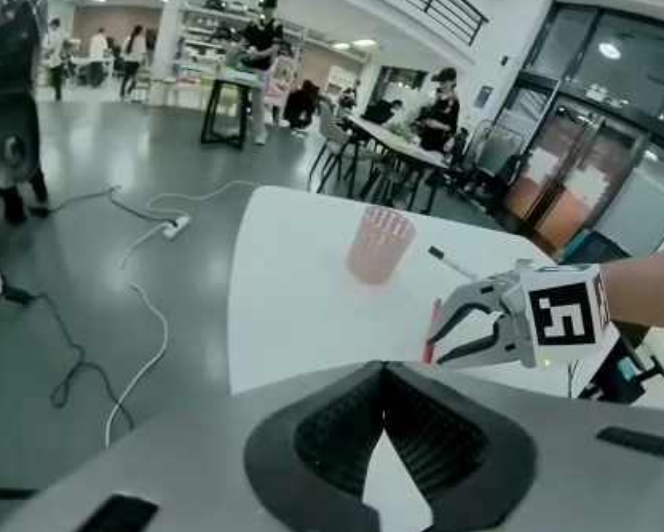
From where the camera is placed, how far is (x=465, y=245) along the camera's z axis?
0.625m

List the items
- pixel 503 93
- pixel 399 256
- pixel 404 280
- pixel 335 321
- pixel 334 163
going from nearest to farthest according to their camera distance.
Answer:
pixel 335 321 → pixel 399 256 → pixel 404 280 → pixel 334 163 → pixel 503 93

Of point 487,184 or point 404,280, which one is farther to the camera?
point 487,184

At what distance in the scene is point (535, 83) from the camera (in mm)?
2569

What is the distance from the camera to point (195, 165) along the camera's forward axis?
6.755 feet

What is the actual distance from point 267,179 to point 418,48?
4367mm

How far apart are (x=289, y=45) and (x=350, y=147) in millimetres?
2732

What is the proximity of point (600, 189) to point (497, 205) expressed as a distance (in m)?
1.735

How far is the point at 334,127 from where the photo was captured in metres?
1.965

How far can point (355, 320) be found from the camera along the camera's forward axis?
12.88 inches

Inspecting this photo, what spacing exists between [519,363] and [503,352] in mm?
187

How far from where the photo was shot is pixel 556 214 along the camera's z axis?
2645 millimetres

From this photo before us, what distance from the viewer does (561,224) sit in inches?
101.75

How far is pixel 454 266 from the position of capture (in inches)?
20.23

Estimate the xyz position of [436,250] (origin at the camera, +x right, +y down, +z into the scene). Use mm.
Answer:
(243, -36, 526)

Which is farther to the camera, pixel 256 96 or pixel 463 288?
pixel 256 96

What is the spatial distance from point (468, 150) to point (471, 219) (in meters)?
1.689

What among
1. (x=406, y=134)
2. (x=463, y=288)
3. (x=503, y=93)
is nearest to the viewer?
(x=463, y=288)

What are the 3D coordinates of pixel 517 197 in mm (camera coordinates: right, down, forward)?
(3111, -1145, 3207)

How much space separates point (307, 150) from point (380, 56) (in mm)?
3814

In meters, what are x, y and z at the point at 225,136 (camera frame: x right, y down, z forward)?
(-1.330, -1.513, 2.644)

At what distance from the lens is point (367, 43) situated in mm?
4125

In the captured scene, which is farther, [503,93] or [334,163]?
[503,93]
